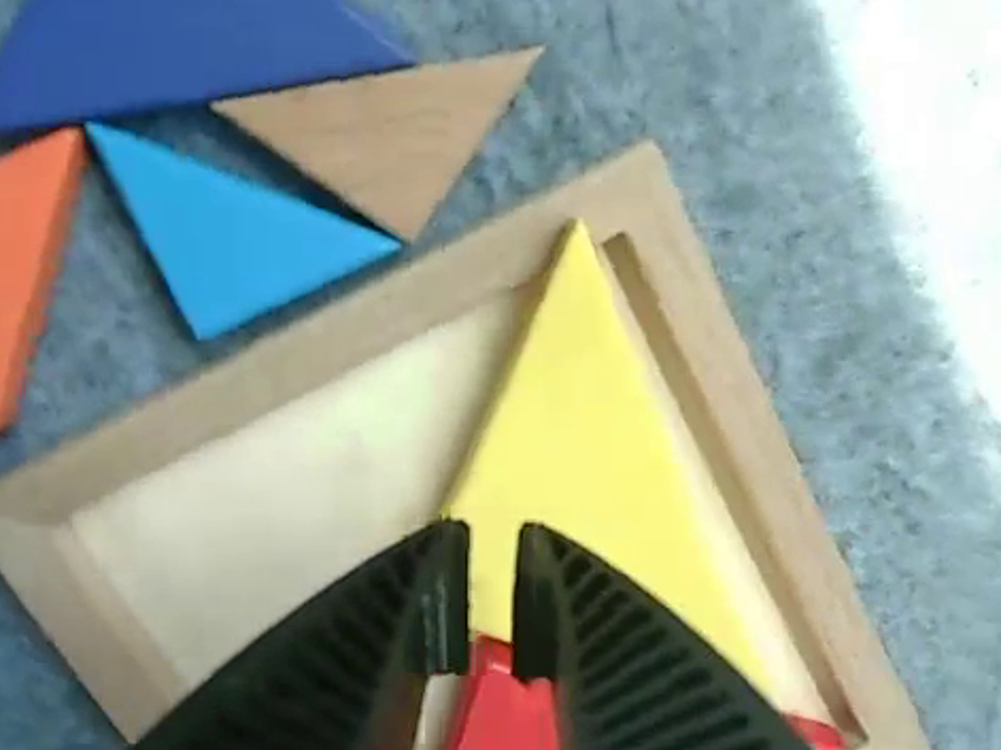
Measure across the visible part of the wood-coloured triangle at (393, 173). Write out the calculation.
Physical size ≈ 2.4 cm
Endpoints: (376, 74), (405, 238)
Apparent size = sqrt((405 - 376)^2 + (238 - 74)^2) = 167 px
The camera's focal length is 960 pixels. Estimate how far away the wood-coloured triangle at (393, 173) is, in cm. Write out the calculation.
Distance from the camera = focal length * physical size / apparent size = 960 * 2.4 / 167 = 13.8 cm
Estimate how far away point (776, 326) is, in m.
0.161
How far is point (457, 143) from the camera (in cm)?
14.2
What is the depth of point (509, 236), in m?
0.146
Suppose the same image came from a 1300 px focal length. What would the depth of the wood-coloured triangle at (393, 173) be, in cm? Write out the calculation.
Distance from the camera = focal length * physical size / apparent size = 1300 * 2.4 / 167 = 18.7 cm
